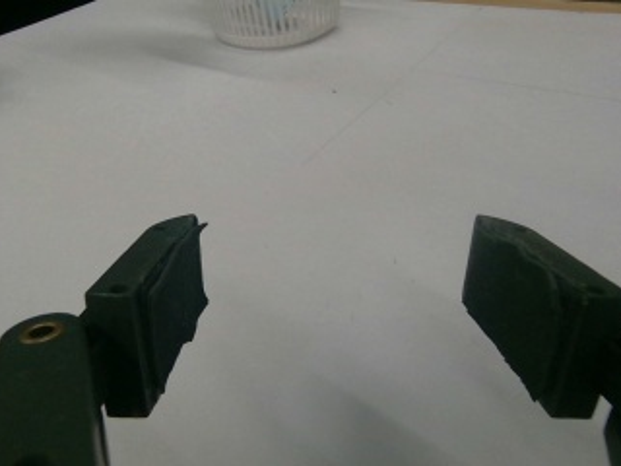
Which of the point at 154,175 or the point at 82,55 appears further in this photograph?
the point at 82,55

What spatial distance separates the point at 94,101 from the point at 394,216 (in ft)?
0.868

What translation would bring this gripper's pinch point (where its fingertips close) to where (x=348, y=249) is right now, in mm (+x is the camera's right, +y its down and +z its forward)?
(10, 1, 70)

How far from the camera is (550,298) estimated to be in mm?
74

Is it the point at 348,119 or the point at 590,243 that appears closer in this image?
the point at 590,243

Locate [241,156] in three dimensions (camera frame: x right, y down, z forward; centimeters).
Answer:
(-4.0, -4.5, 24.5)

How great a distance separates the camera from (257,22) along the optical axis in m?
0.347

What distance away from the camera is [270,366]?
5.75 inches

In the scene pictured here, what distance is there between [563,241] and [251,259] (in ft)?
0.427

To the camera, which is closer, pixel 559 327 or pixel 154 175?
pixel 559 327

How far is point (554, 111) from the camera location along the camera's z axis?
0.245m

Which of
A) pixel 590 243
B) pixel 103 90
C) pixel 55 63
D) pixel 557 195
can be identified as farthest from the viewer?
pixel 55 63

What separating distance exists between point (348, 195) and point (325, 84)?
129mm

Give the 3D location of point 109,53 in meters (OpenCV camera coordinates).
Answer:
(-0.199, -0.178, 0.410)

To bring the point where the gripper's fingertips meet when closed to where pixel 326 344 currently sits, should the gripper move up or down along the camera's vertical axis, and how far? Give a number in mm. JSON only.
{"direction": "down", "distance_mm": 33}

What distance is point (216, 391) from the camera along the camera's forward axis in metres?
0.141

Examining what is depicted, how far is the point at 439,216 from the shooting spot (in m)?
0.192

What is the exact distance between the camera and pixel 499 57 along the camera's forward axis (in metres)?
0.305

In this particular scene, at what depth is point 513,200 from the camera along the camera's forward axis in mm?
195

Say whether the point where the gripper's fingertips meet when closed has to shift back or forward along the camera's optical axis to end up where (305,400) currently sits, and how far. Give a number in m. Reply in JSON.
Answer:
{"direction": "forward", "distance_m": 0.023}

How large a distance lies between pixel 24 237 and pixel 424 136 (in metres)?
0.220

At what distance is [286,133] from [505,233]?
0.189m

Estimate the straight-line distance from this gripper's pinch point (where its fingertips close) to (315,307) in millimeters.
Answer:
55

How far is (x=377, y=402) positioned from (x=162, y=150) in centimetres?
20.0

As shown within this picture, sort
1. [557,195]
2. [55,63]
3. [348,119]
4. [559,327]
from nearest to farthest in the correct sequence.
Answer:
[559,327]
[557,195]
[348,119]
[55,63]

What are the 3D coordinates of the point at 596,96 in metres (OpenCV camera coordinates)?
(0.170, -0.081, 0.253)

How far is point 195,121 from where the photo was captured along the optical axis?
284 millimetres
